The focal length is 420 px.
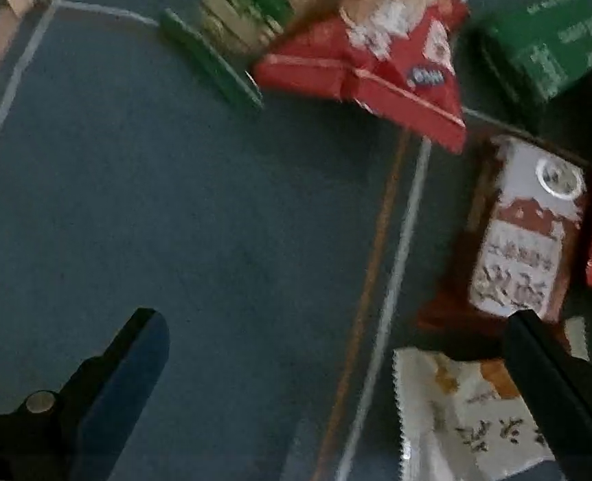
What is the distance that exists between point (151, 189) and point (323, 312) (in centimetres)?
8.2

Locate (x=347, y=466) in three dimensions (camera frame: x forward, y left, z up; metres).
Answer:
(0.149, -0.018, -0.089)

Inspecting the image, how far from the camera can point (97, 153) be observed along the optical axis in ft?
0.530

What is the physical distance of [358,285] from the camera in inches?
6.06

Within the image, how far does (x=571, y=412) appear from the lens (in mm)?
68

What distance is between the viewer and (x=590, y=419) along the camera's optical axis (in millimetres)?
61

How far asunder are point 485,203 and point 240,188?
9.1 cm

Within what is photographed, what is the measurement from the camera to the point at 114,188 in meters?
0.160

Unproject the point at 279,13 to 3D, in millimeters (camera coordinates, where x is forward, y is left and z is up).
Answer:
(133, 7, 79)

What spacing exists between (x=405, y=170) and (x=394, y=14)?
5.9cm

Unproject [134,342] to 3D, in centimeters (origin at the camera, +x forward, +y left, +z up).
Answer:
(9.2, 3.8, -2.4)

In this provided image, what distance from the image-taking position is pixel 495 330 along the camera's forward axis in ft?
0.444

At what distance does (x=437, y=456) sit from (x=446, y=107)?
12.2 centimetres

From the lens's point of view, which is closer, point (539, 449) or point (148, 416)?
point (539, 449)

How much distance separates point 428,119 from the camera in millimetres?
121

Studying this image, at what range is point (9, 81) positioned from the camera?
167mm

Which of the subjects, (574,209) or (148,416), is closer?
(574,209)

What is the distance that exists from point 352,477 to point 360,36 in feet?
0.528

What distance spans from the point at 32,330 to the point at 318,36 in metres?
0.166

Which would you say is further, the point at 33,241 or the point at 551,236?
the point at 33,241

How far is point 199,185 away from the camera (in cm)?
15.9
